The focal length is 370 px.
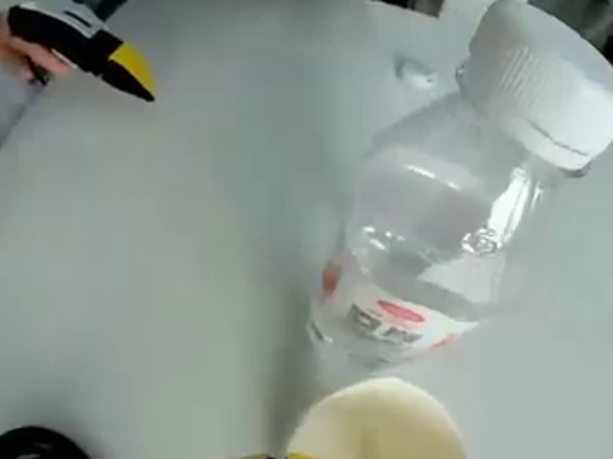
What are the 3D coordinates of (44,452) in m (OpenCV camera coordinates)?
(-0.139, 0.113, 0.129)

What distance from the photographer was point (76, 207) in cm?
21.8

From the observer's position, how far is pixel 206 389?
17.1 cm

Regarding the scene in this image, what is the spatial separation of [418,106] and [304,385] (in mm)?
257

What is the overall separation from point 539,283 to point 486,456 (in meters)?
0.133

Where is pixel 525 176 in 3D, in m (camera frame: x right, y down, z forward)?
(0.043, -0.012, 0.063)

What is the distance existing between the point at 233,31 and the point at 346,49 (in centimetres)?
11.7

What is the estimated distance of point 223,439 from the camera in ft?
0.522

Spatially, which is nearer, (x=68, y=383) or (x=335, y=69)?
(x=68, y=383)

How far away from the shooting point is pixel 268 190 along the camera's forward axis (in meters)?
0.240

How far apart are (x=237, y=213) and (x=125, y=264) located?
7.7 centimetres

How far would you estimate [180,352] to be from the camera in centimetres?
17.9

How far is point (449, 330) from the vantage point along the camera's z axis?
0.321 feet

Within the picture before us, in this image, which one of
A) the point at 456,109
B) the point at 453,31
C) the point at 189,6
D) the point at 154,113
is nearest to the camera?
the point at 456,109

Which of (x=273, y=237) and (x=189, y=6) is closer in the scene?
(x=273, y=237)

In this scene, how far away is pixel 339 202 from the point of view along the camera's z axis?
0.241 meters

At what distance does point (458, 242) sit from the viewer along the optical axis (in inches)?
3.06

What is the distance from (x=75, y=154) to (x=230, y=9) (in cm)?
26.3

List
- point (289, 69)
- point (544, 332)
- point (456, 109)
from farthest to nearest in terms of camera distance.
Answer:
point (289, 69) > point (544, 332) > point (456, 109)

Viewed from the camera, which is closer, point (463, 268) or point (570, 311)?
point (463, 268)

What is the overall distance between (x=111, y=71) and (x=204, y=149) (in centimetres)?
9.2

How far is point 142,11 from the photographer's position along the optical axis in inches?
14.75

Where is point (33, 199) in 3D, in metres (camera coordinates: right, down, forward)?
(-0.200, -0.032, 0.218)
